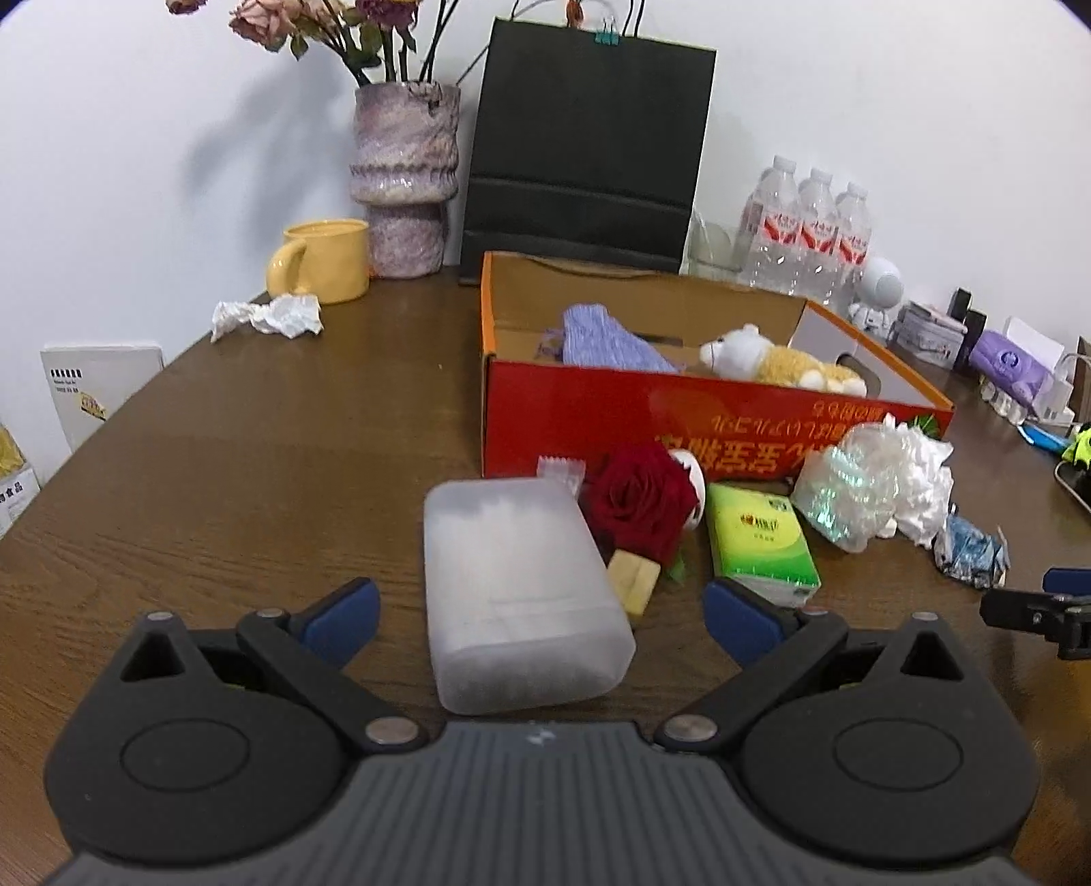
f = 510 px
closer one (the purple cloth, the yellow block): The yellow block
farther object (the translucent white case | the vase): The vase
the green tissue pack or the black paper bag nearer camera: The green tissue pack
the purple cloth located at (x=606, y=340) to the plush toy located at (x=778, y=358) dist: 12.8 centimeters
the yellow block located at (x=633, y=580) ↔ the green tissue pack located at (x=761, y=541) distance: 6.7 centimeters
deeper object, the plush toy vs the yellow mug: The yellow mug
